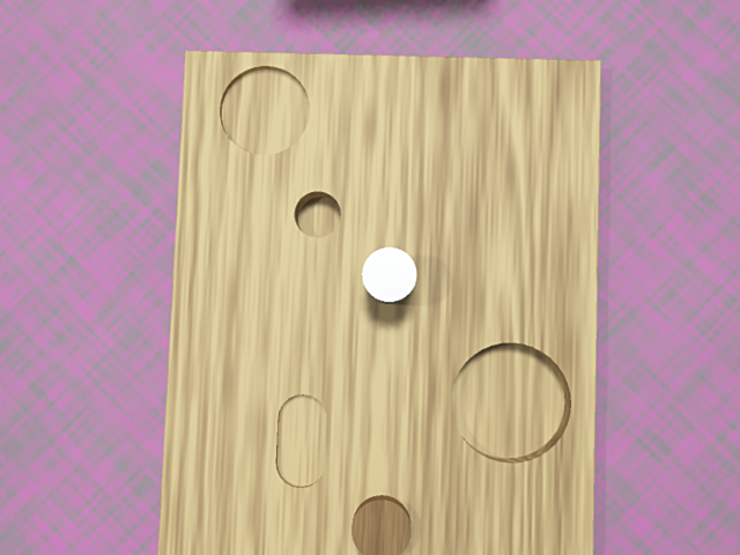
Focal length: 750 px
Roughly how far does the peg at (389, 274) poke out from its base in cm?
2.8 cm.
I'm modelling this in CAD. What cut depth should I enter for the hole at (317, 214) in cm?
1.2 cm.
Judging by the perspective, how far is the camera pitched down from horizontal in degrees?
86°.
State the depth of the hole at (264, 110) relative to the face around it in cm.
0.3 cm.
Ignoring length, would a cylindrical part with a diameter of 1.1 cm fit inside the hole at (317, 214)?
Yep.
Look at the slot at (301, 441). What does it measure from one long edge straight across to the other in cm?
1.8 cm.
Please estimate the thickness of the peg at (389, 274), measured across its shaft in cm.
1.7 cm.
